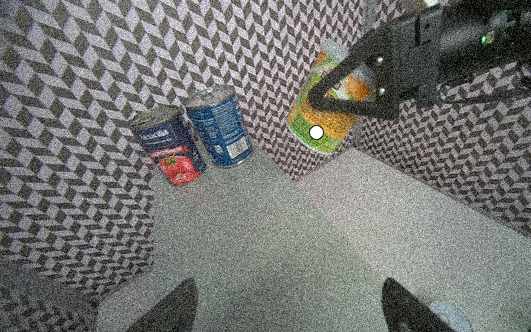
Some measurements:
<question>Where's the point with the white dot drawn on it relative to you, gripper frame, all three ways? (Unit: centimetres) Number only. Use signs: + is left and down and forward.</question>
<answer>-3.8, -3.9, 15.3</answer>
